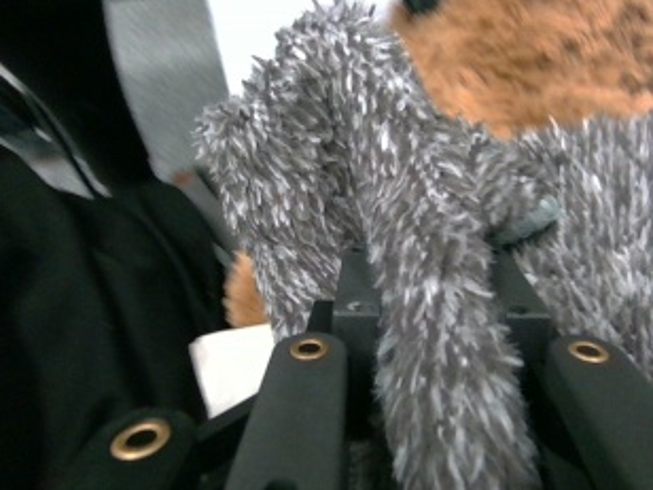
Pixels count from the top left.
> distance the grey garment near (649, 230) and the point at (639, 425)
Best guess: 3.0 inches.
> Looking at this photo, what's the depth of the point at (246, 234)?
The camera is 4.9 inches from the point at (246, 234).
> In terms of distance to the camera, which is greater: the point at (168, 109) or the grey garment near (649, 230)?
That would be the point at (168, 109).
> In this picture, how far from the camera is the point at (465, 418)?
The point at (465, 418) sits about 2.5 inches away.
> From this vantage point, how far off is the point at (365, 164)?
It's roughly 3.6 inches from the lens.
